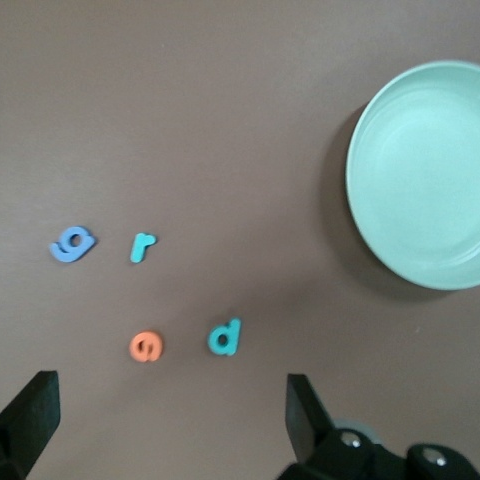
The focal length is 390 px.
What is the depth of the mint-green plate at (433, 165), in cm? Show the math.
Physical span ≈ 19.5 cm
Opposite edges: (432, 63), (432, 287)
Span in the image = 287 - 63 = 224 px
Depth = focal length · physical span / span in the image = 390 · 19.5 / 224 = 34.0 cm
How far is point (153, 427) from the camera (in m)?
0.34
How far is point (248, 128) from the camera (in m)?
0.34
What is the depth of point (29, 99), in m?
0.33
